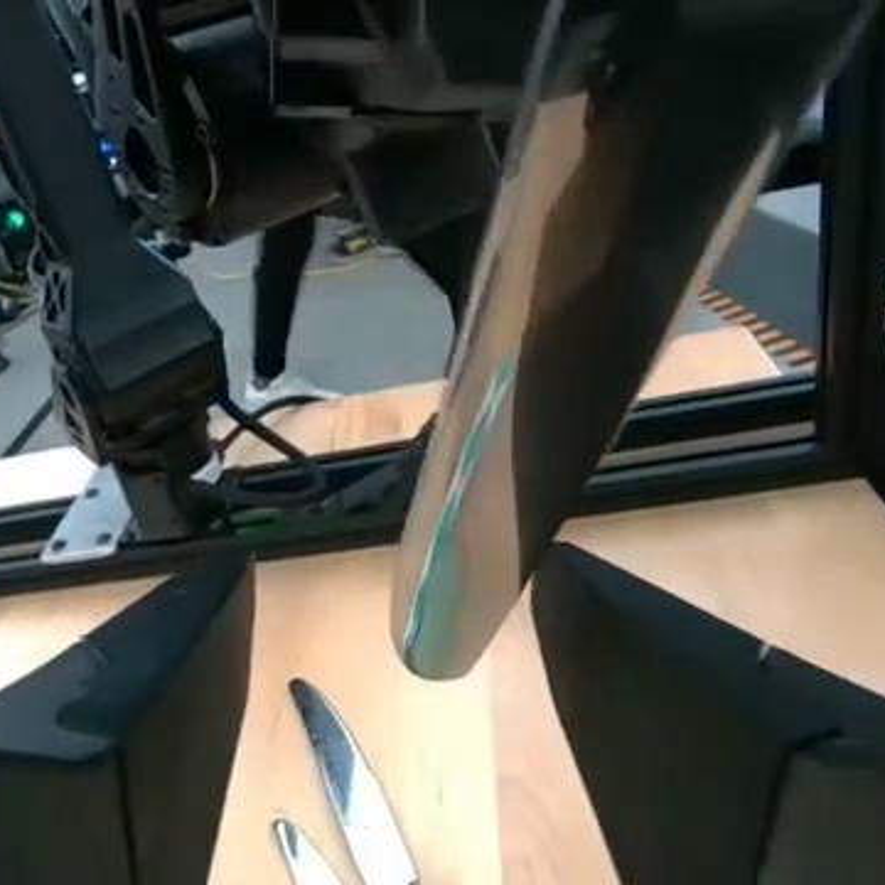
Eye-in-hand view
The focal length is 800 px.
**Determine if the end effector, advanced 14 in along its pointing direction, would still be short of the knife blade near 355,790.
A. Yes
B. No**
B

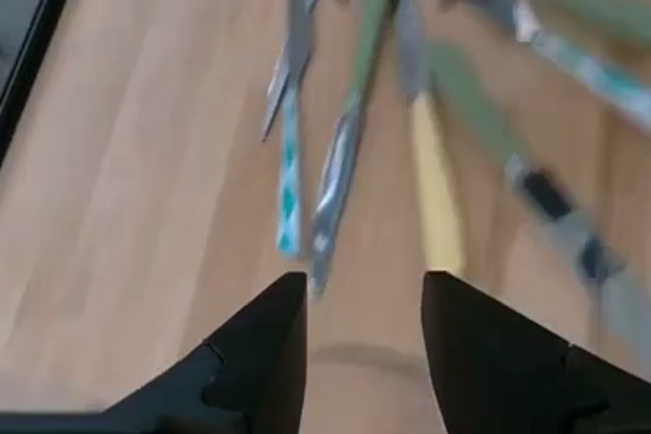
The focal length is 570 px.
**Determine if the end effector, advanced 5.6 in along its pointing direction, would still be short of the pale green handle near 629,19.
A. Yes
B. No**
A

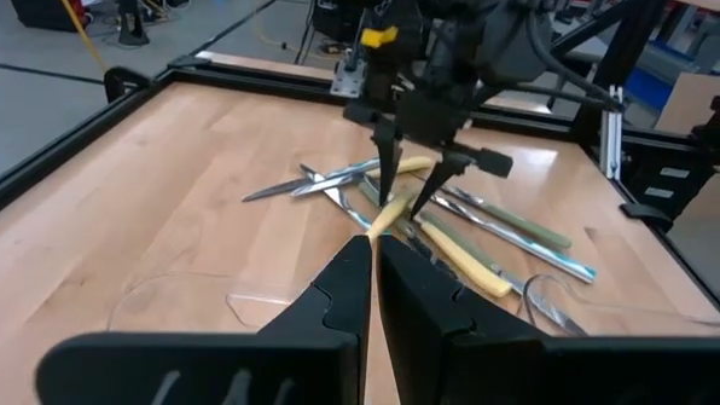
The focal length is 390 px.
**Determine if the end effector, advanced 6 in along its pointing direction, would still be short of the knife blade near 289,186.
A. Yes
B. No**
A

